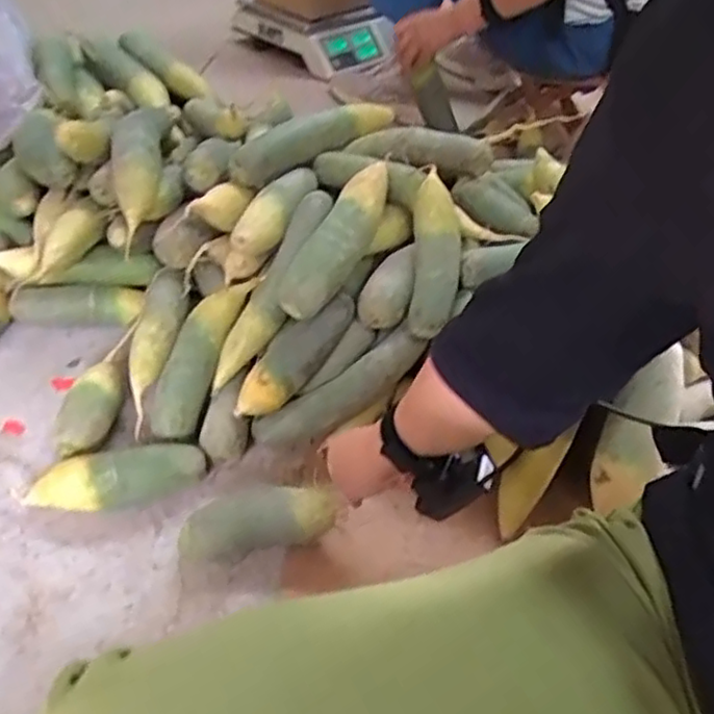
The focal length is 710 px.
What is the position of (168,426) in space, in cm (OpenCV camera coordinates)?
(-21.3, 7.8, 80.0)

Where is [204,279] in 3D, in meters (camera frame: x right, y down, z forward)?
(-0.197, -0.100, 0.915)

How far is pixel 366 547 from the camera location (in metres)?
0.76

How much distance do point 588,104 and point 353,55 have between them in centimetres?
55.1

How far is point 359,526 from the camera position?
0.77m

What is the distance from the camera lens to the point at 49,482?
2.431 feet

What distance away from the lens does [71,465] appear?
0.75m

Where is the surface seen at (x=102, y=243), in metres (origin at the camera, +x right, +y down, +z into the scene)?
(-0.328, -0.147, 0.915)

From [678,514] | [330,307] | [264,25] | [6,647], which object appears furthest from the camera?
[264,25]

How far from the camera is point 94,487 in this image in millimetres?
743

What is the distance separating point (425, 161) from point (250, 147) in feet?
0.72

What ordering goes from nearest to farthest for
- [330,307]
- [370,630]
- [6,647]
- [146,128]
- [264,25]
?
1. [370,630]
2. [6,647]
3. [330,307]
4. [146,128]
5. [264,25]

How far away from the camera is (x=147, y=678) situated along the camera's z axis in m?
0.24

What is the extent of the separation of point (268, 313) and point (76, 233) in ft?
0.86

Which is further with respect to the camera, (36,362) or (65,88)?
(65,88)

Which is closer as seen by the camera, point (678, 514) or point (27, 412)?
point (678, 514)

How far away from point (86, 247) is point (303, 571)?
0.49 meters

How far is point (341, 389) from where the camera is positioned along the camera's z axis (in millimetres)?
813

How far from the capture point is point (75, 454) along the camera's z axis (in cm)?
78.1

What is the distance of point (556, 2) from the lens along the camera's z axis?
3.801ft

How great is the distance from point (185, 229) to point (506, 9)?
62.4cm

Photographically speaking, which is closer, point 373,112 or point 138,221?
point 138,221

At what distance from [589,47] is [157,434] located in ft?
3.16
